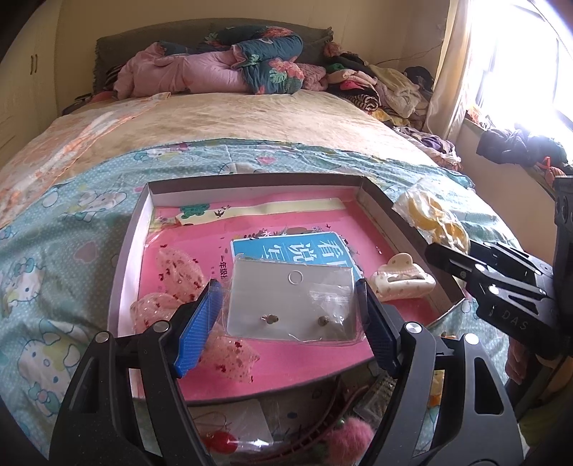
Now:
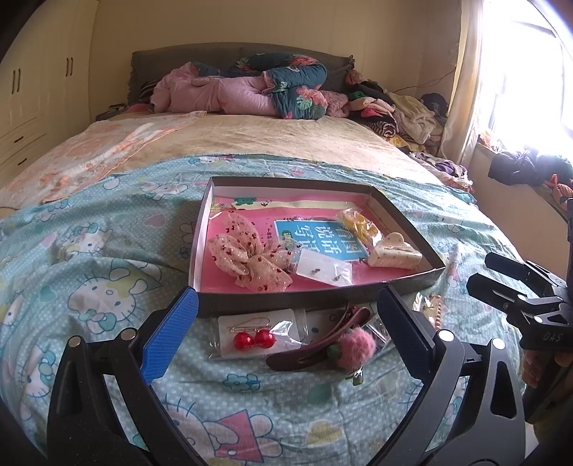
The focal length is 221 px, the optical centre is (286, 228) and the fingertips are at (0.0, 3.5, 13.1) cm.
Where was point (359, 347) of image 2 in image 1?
[351, 451]
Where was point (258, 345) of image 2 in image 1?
[217, 451]
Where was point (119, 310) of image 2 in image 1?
[59, 389]
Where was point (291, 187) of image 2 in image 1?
[256, 185]
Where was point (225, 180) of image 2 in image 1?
[167, 184]
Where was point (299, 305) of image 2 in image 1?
[267, 395]
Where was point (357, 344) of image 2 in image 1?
[350, 448]
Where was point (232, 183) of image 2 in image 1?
[178, 187]
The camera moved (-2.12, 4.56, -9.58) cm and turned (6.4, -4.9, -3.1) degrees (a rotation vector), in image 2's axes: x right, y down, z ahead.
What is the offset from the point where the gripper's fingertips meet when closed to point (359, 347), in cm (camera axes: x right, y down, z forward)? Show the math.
Match in image 1: (351, 451)
Lens distortion: too large to triangulate
Depth ≈ 15.3 cm
Right of the camera ≈ 5.9 cm
Down from the camera ≈ 9.7 cm
Offset = (right, down, depth) - fingertips = (5.9, 9.7, 15.3) - (0.0, 3.5, 13.1) = (5.9, 6.2, 2.2) cm
Between the fingers? no
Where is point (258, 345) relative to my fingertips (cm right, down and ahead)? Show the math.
Match in image 1: (217, 451)
Lens distortion: too large to triangulate
Depth ≈ 15.9 cm
Right of the camera ≈ -2.2 cm
Down from the camera ≈ 9.4 cm
Offset = (right, down, depth) - fingertips = (-2.2, 9.4, 15.9) - (0.0, 3.5, 13.1) = (-2.2, 5.9, 2.8) cm
Between the fingers? no
